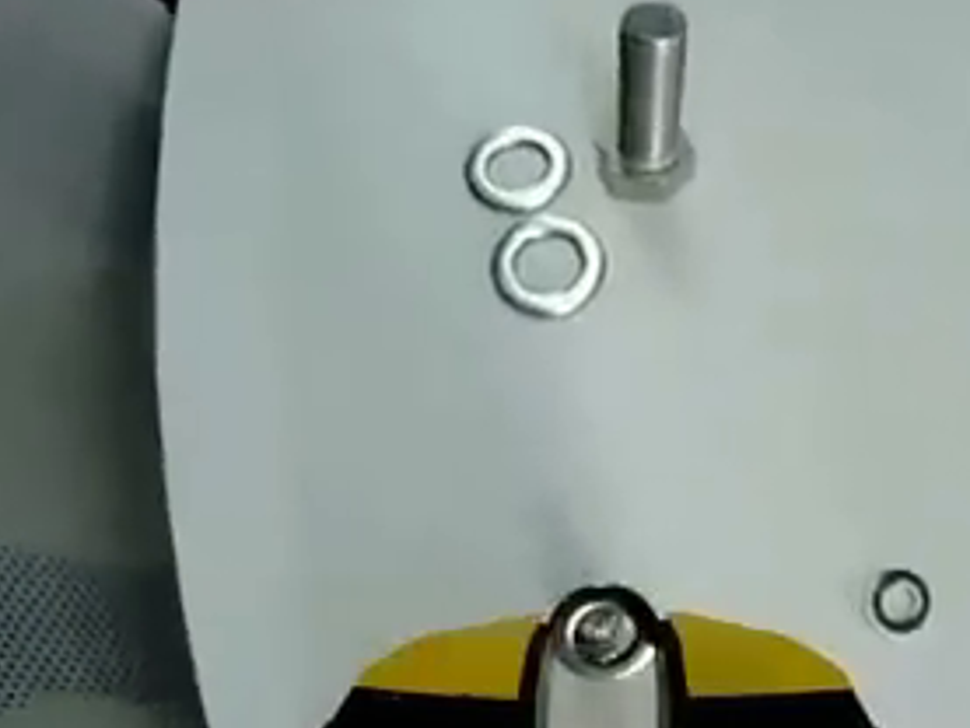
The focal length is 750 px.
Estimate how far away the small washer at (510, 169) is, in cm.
25.7
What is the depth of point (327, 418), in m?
0.216
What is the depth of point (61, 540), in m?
0.198
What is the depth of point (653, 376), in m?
0.218
